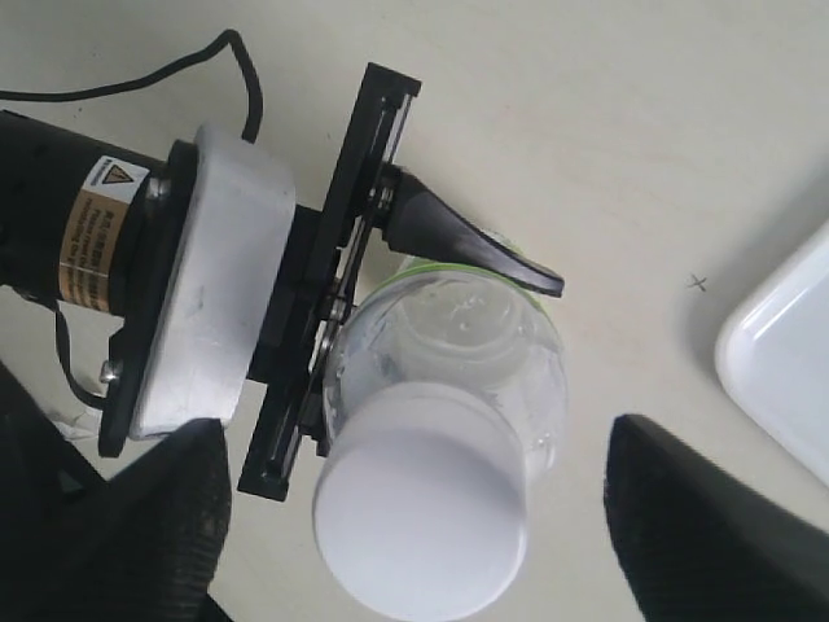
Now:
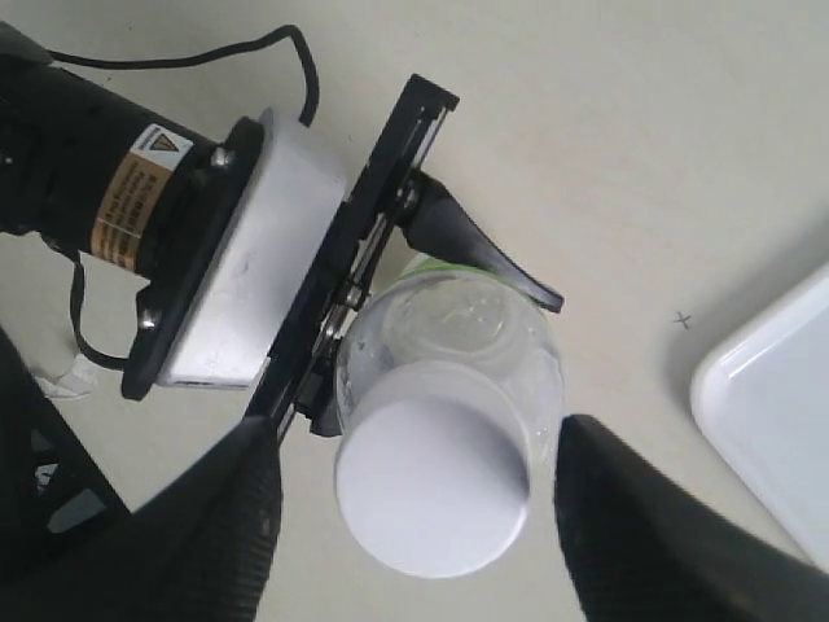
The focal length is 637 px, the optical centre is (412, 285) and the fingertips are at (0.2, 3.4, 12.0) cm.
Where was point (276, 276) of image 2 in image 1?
[236, 307]
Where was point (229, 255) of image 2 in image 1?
[180, 293]
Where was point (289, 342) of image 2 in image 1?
[276, 368]
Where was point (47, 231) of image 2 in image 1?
[18, 283]
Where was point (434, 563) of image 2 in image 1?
[431, 605]
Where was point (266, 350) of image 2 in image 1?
[239, 387]
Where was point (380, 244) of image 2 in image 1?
[359, 250]
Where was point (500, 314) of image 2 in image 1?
[499, 307]
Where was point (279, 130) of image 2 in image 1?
[211, 151]
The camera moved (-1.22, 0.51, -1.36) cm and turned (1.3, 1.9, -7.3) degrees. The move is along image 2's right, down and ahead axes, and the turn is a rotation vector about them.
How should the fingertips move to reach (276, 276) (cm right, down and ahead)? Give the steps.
Match in image 1: (236, 307)
Lens distortion: small
Without the rotation = (236, 307) rotated by (-1.3, -1.9, 7.3) degrees = (211, 298)
Shift in x = 211 - 276 = -65 px
Pixels from centre = 211 - 412 = -201 px
Depth = (focal length · move right - pixels from centre · move ahead) / shift = (637 · (-1.22) - (-201) · (-1.36)) / (-65) = (-777.14 - 273.36) / (-65) = -1050.5 / (-65) = 16.2 cm
Right of the camera = (x - centre x) · depth / focal length = (276 - 412) · 16.2 / 637 = -3.5 cm
Down from the camera = (y - centre y) · depth / focal length = (276 - 285) · 16.2 / 637 = -0.2 cm
From the fingertips = (right, down, depth) - fingertips = (-3.5, -0.2, 16.2) - (0.2, 3.4, 12.0) = (-3.7, -3.6, 4.2) cm
Between the fingers? no
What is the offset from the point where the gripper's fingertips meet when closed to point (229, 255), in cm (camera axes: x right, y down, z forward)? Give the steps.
Match in image 1: (180, 293)
Lens distortion: small
Without the rotation = (180, 293) rotated by (-1.3, -1.9, 7.3) degrees = (156, 276)
Shift in x = 156 - 229 = -73 px
Pixels from centre = 156 - 412 = -256 px
Depth = (focal length · move right - pixels from centre · move ahead) / shift = (637 · (-1.22) - (-256) · (-1.36)) / (-73) = (-777.14 - 348.16) / (-73) = -1125.3 / (-73) = 15.4 cm
Right of the camera = (x - centre x) · depth / focal length = (229 - 412) · 15.4 / 637 = -4.4 cm
Down from the camera = (y - centre y) · depth / focal length = (255 - 285) · 15.4 / 637 = -0.7 cm
From the fingertips = (right, down, depth) - fingertips = (-4.4, -0.7, 15.4) - (0.2, 3.4, 12.0) = (-4.6, -4.1, 3.4) cm
Between the fingers? no
